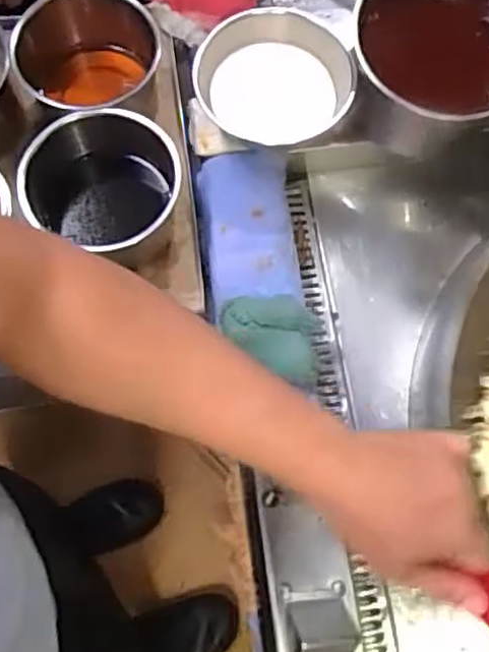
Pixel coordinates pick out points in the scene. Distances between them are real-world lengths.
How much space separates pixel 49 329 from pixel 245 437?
135 millimetres

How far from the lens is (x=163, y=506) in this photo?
4.567 feet

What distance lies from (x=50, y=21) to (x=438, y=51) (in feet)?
1.456

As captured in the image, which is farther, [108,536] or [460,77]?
[108,536]

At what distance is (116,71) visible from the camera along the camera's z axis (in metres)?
0.823

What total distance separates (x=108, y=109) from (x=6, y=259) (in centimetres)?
37.5

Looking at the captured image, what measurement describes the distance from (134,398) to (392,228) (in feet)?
1.737

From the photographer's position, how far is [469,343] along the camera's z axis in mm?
598

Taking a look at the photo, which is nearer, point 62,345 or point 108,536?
point 62,345

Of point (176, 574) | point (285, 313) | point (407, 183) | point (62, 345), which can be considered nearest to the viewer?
point (62, 345)

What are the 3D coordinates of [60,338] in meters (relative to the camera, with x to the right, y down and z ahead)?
(-0.106, 0.005, 0.403)

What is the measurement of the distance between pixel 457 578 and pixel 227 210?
0.442 m

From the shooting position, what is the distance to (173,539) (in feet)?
4.536

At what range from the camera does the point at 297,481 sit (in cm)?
44.1

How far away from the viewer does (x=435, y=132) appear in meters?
0.774

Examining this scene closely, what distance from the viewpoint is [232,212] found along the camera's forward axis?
754 mm

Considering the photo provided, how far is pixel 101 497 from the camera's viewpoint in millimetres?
1391

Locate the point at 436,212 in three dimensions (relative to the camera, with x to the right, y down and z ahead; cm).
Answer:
(25.2, -15.1, 89.0)

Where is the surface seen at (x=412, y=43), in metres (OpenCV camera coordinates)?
(0.189, -0.319, 0.742)

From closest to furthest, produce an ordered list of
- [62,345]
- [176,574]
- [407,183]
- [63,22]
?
[62,345]
[63,22]
[407,183]
[176,574]

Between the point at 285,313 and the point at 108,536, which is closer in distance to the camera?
the point at 285,313

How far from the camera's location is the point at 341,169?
840 mm

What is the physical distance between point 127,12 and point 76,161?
189 mm
